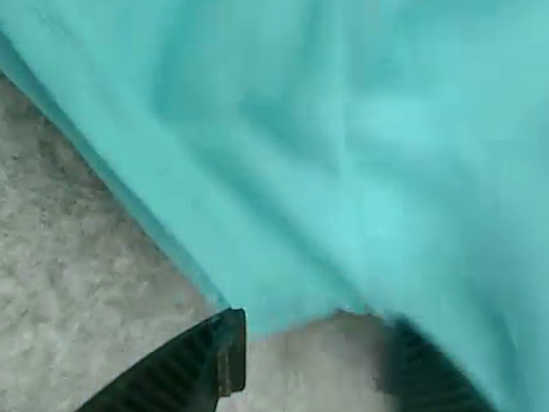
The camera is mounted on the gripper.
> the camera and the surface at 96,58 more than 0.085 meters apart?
yes
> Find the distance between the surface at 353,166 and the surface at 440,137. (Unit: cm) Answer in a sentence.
Between the surface at 353,166 and the surface at 440,137, the distance is 2.3 centimeters.
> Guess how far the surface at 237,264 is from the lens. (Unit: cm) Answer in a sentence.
From where the picture was taken, the surface at 237,264 is about 15.3 centimeters away.
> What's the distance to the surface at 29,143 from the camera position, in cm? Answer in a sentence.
The estimated depth of the surface at 29,143 from the camera is 15.1 centimeters.
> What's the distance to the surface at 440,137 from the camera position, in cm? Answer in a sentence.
From where the picture was taken, the surface at 440,137 is about 14.0 centimeters away.
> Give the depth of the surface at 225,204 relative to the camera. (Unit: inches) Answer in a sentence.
The range from the camera to the surface at 225,204 is 5.8 inches.
